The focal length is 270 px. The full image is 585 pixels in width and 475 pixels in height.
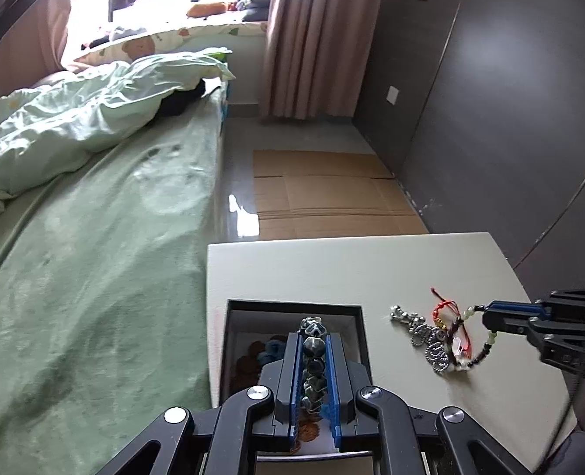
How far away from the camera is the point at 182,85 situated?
1.824 feet

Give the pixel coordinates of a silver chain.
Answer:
[424, 339]

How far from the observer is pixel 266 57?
124.3 centimetres

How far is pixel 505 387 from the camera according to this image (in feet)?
0.657

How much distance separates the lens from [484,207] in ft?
2.372

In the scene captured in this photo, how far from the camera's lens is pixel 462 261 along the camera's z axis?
0.325 m

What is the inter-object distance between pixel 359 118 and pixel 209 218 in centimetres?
152.1

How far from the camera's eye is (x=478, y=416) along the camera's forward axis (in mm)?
181

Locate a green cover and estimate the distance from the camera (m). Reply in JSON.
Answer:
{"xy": [92, 251], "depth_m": 0.280}

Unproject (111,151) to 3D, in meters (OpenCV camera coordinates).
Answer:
(-0.365, -0.184, 0.437)

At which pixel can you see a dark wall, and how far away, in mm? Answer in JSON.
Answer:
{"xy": [506, 120], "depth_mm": 576}

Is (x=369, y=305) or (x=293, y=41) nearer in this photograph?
(x=369, y=305)

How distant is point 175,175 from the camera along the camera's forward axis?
409 mm

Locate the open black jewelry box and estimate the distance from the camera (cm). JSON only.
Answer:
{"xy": [295, 308], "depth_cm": 20.1}

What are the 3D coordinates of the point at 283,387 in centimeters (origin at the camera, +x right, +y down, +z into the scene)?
(-0.3, 4.7, 7.6)

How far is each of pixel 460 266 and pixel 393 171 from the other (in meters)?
1.069

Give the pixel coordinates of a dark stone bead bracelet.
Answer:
(313, 361)

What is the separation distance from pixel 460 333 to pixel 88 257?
46.5cm

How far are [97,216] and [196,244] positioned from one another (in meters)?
0.179

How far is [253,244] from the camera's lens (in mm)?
311

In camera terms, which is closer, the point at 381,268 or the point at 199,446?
the point at 199,446

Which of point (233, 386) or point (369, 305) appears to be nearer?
point (233, 386)
